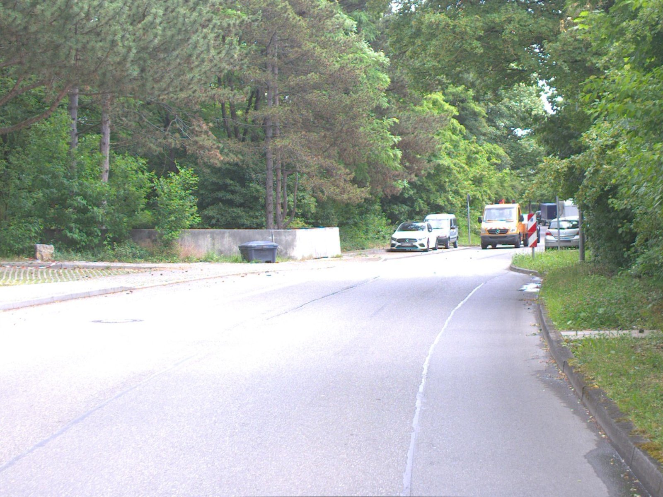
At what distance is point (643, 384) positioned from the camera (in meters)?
11.2

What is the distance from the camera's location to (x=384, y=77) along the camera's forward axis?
6073cm

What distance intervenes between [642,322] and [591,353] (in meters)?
3.66

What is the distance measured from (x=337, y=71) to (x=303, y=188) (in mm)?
7711

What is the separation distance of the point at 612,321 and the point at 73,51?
71.7 ft

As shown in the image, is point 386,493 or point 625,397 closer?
point 386,493

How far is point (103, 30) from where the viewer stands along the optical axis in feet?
119

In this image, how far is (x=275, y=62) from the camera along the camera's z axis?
2076 inches

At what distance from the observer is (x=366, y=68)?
52.3 metres

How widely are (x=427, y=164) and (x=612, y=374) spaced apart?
56657mm

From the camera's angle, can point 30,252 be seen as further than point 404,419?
Yes

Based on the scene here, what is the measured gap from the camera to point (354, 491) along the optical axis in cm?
781

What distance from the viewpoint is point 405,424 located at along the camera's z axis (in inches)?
407

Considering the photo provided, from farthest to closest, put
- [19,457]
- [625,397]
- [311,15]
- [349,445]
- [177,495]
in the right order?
[311,15]
[625,397]
[349,445]
[19,457]
[177,495]

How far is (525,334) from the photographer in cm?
1818

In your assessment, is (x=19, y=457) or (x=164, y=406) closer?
(x=19, y=457)

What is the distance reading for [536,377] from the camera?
13317mm

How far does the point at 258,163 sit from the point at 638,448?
51.0m

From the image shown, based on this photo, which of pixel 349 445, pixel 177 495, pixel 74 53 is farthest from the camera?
pixel 74 53

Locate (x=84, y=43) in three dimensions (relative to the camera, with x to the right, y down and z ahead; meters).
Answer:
(-6.14, -5.06, 35.26)

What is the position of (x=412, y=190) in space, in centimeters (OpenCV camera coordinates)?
(397, -283, 6942)

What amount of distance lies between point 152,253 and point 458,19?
866 inches

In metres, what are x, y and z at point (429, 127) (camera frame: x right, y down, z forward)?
(4.64, -5.68, 67.14)
